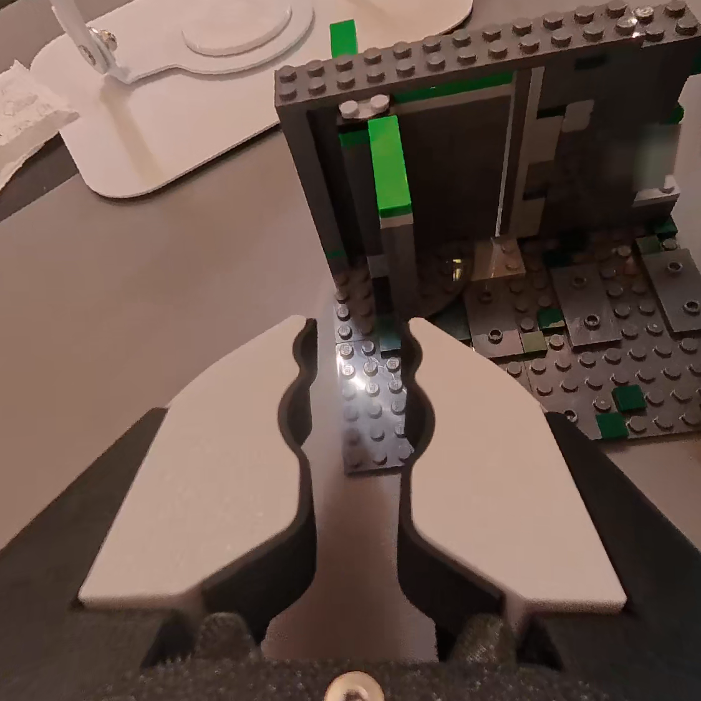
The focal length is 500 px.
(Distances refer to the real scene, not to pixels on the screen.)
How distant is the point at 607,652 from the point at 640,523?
0.02 metres

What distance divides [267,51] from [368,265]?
0.15 m

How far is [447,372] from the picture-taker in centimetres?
10.4

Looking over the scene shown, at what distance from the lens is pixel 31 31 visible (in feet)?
1.10

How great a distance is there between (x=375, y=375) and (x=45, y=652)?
0.13 meters

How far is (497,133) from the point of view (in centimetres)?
14.9

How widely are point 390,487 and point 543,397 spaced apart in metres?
0.06

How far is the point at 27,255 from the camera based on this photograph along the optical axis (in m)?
0.24

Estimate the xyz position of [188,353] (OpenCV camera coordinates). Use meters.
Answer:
(-0.062, 0.002, 0.198)

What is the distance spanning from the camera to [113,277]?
0.22 meters

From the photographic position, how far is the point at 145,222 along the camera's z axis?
0.24m

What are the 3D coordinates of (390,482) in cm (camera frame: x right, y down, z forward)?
(1.4, 4.3, 16.1)

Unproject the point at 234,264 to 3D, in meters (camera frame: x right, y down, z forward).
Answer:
(-0.048, -0.036, 0.215)

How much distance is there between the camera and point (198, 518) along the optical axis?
0.237 ft

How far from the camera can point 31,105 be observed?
0.914ft

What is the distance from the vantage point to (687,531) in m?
0.14
